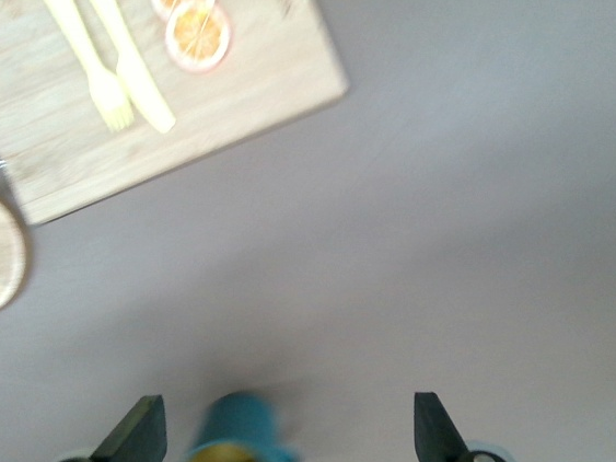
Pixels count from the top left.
What is the distance between the camera and pixel x=507, y=146?
A. 420 millimetres B. 285 millimetres C. 193 millimetres
Answer: A.
How far does the cup at pixel x=233, y=457 lie from the point of view of this shot?
A. 182 millimetres B. 87 millimetres C. 381 millimetres
Answer: C.
is pixel x=56, y=139 closer than 960 millimetres to the camera
A. No B. Yes
Answer: B.
Compute the norm of the vector from pixel x=507, y=146 to the cup at pixel x=233, y=457.
A. 268 millimetres B. 398 millimetres
Answer: B.
distance from camera to pixel x=272, y=61?
A. 651 millimetres B. 1776 millimetres C. 1075 millimetres D. 394 millimetres
Answer: D.
Pixel x=310, y=102 — depth?
A. 227 millimetres B. 398 millimetres C. 129 millimetres
Answer: B.
distance camera pixel x=66, y=368
A. 424 millimetres B. 856 millimetres C. 210 millimetres D. 1726 millimetres
Answer: A.
